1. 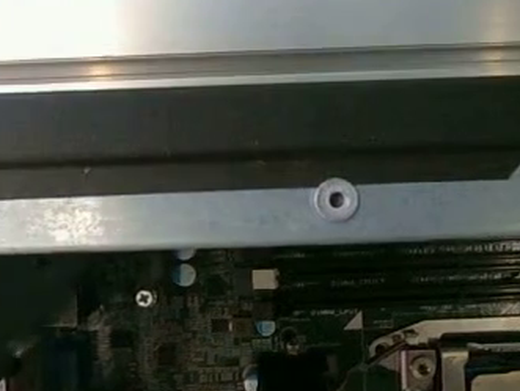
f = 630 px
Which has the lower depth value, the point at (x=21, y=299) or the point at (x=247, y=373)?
point at (x=21, y=299)
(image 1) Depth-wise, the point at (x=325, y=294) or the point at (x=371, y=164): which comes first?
point at (x=371, y=164)
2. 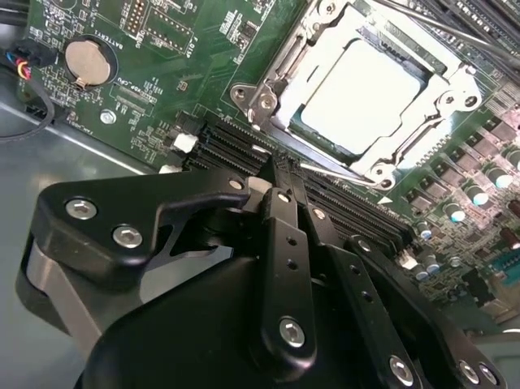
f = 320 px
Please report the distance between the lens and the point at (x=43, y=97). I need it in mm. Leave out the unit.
144
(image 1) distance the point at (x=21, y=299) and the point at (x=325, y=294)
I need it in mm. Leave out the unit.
116
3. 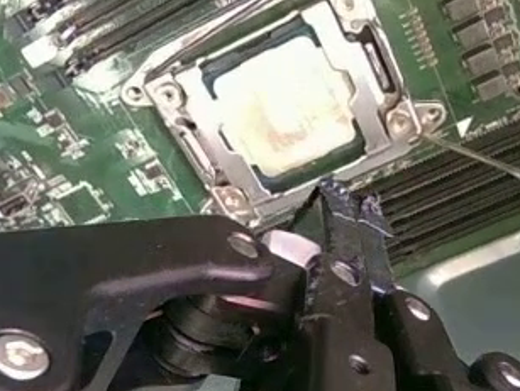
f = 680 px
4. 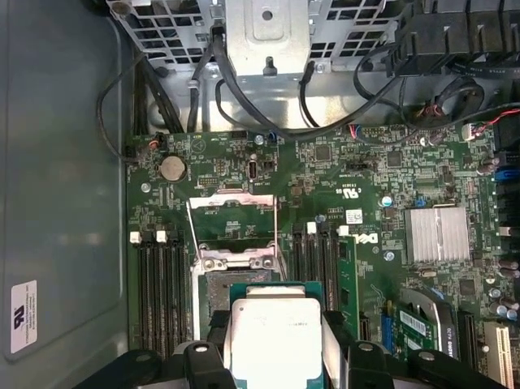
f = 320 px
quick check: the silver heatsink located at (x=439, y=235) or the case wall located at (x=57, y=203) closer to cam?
case wall
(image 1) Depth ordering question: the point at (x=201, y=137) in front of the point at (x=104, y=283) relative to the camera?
Yes
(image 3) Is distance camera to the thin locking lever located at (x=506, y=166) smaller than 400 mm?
Yes
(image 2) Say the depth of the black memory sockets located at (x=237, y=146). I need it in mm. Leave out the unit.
170
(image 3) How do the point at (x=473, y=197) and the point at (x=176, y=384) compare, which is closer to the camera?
point at (x=176, y=384)
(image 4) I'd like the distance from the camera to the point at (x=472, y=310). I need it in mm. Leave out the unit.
254
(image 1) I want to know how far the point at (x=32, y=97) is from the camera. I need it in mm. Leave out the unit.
71
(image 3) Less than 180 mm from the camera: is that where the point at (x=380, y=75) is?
No
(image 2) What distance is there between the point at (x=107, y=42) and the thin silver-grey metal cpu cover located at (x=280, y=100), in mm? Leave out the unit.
82
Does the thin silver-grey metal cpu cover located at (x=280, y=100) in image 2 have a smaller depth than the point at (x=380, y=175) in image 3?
Yes
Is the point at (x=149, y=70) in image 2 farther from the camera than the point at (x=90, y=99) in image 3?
No
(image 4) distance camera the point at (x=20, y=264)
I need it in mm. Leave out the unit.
150
